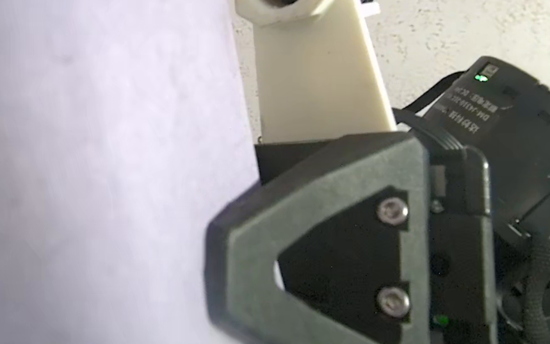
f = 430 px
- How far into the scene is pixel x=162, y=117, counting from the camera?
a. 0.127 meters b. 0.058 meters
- b
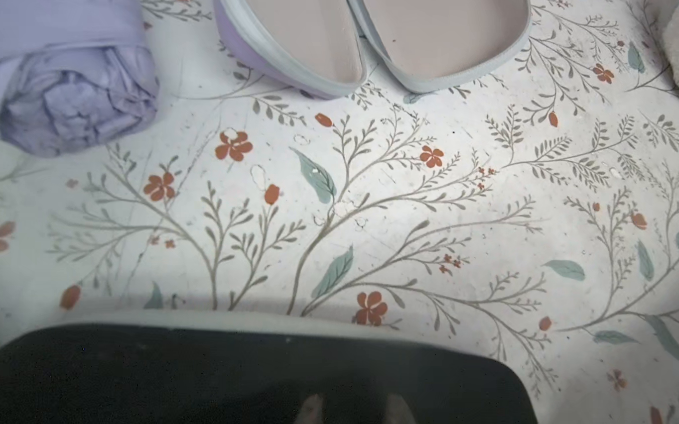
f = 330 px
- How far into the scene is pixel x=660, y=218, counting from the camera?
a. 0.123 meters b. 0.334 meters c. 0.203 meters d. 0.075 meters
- c
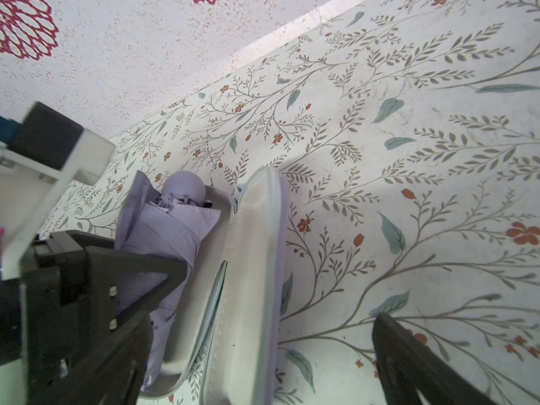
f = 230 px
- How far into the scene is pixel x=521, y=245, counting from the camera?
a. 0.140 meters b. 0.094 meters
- a
